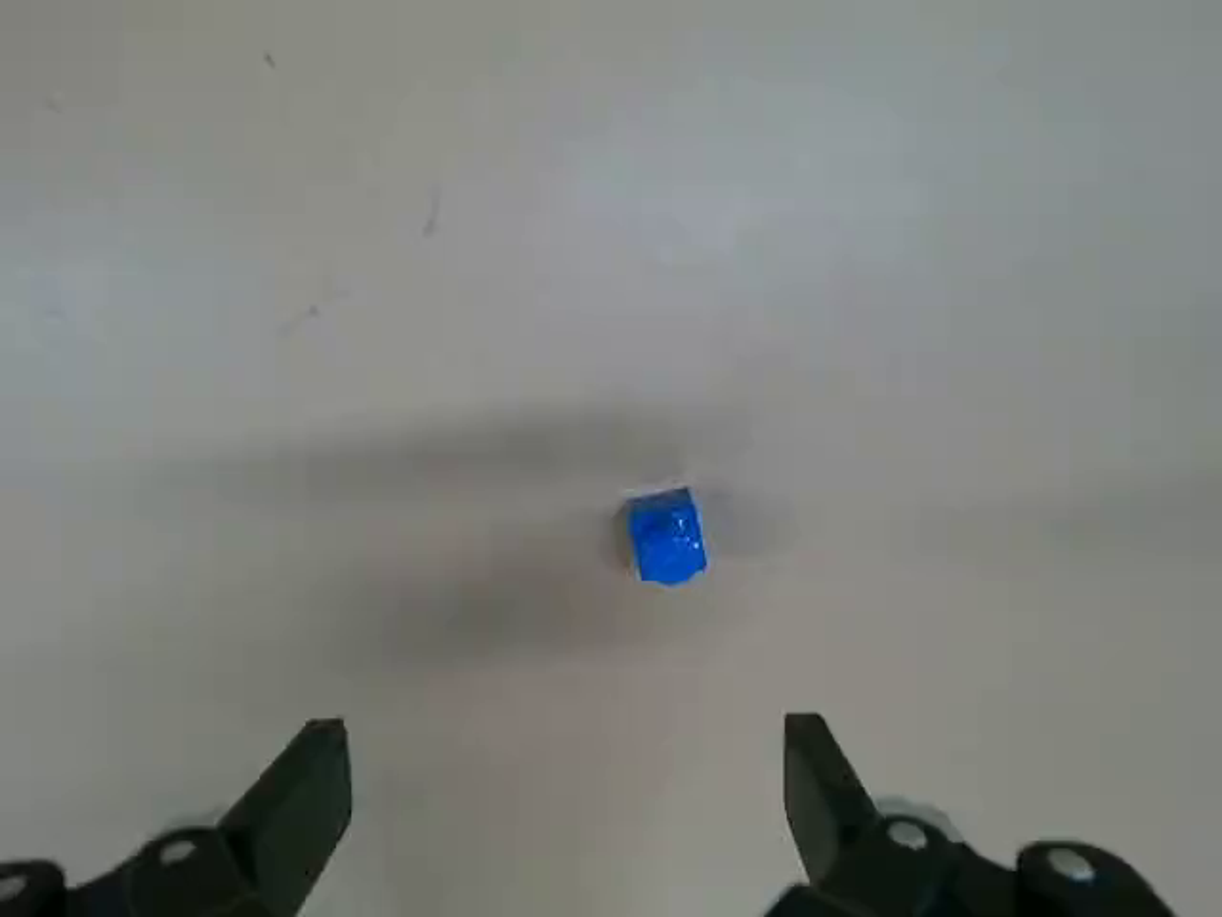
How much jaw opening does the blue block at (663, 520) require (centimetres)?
3.1

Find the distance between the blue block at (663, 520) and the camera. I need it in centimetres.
33.6

